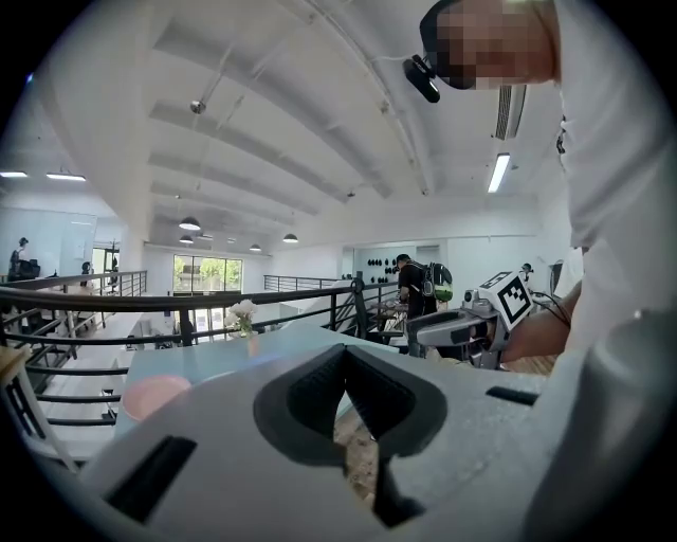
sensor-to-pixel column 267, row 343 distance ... 0.86 m
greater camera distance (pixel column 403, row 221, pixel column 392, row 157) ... pixel column 403, row 221
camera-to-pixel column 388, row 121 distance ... 1.82 m
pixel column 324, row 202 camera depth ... 5.43 m
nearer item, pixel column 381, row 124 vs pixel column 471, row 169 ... pixel column 381, row 124
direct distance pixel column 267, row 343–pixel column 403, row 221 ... 4.44 m
